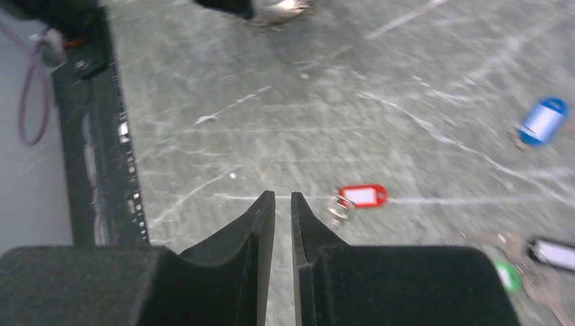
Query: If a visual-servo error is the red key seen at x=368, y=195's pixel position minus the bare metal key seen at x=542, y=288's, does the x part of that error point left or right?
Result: left
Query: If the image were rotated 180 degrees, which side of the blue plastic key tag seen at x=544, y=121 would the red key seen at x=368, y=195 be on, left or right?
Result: right
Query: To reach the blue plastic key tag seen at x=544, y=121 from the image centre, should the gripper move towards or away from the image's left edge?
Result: away from
